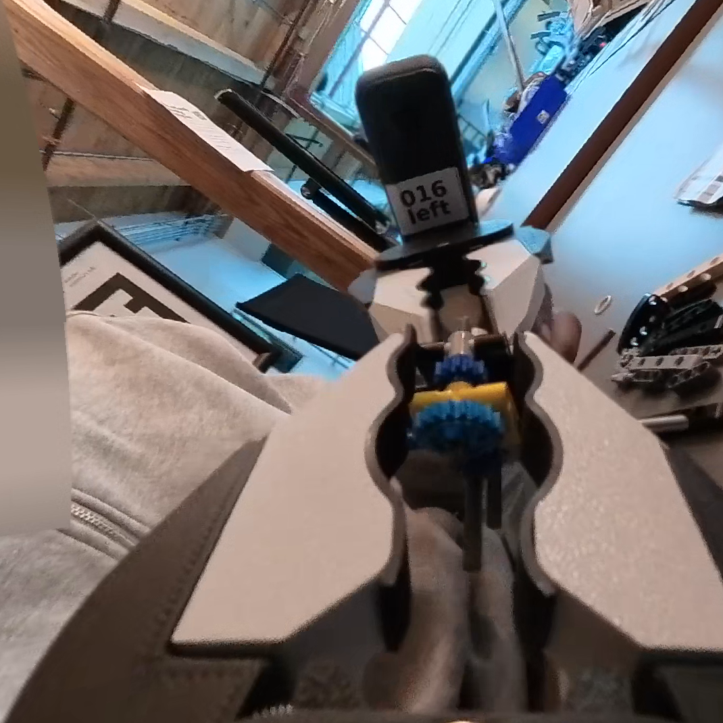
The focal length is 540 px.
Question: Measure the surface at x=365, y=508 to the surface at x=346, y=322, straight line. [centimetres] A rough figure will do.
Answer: 138 cm

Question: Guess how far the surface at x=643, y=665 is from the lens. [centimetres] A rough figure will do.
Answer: 6 cm

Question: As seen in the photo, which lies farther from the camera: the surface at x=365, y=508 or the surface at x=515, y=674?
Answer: the surface at x=515, y=674

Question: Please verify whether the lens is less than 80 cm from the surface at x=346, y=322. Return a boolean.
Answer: false

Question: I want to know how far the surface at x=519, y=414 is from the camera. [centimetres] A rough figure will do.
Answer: 13 cm

